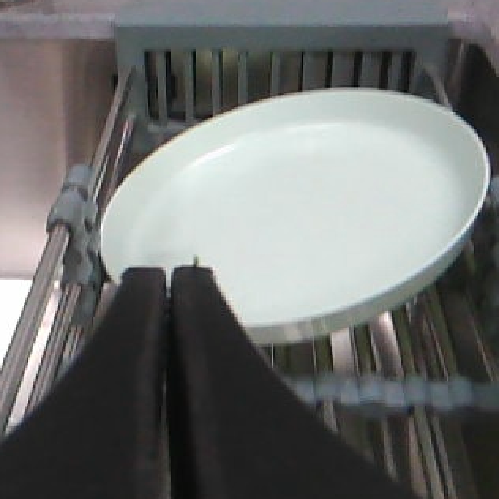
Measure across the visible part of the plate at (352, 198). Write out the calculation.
Real size ≈ 17.5 cm
Endpoints: (110, 273), (487, 157)
Apparent size = √((487 - 110)² + (273 - 157)²) = 394 px
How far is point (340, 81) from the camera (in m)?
0.47
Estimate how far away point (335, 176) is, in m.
0.41
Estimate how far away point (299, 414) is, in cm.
7.9
